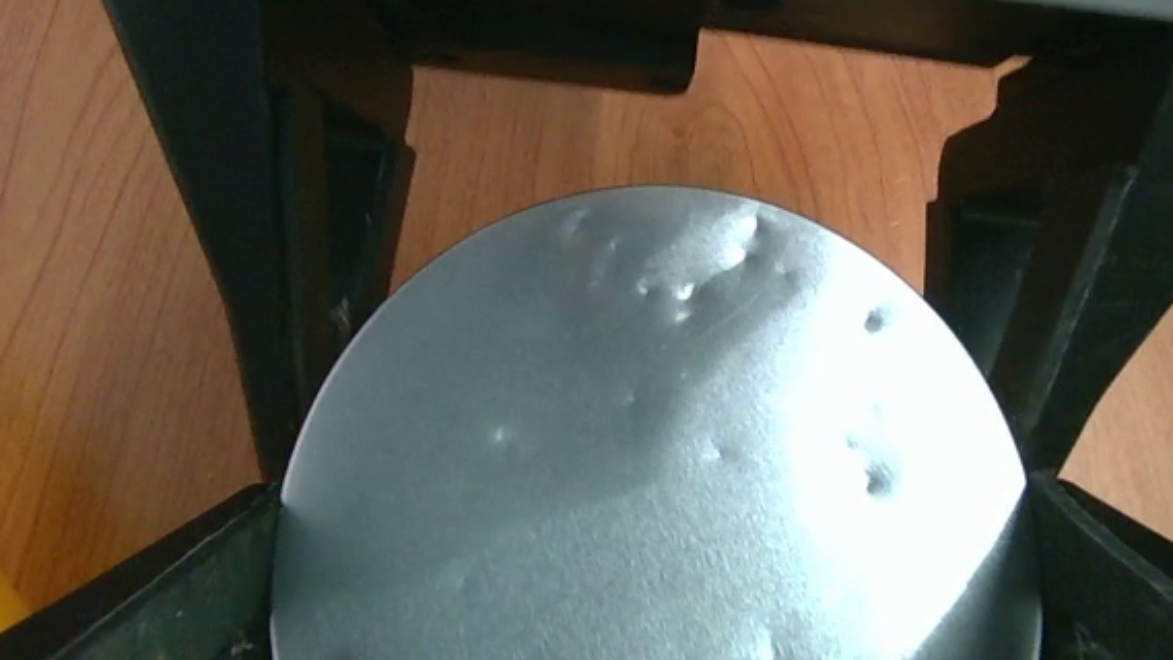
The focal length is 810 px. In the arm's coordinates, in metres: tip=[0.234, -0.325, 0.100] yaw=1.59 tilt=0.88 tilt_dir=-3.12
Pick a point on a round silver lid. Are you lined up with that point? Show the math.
Round silver lid: at (652, 469)
Where the gripper would land if lowered straight down: (658, 538)
Gap right in the picture ≈ 0.000 m
Gap up in the picture ≈ 0.007 m
Picture right, in the arm's axes = (cos(yaw), sin(yaw)) = (cos(1.59), sin(1.59)) = (-0.019, 1.000)
Picture up, in the arm's axes = (-sin(yaw), cos(yaw)) = (-1.000, -0.019)
Move = gap right * picture right + gap up * picture up = 0.000 * (-0.019, 1.000) + 0.007 * (-1.000, -0.019) = (-0.007, 0.000) m
Goal = tip + move = (0.234, -0.325) + (-0.007, 0.000) = (0.227, -0.325) m
Length of the move = sqrt((-0.007)^2 + 0.000^2) = 0.007 m
Lined up (within 0.02 m)? 0.007 < 0.02, so yes
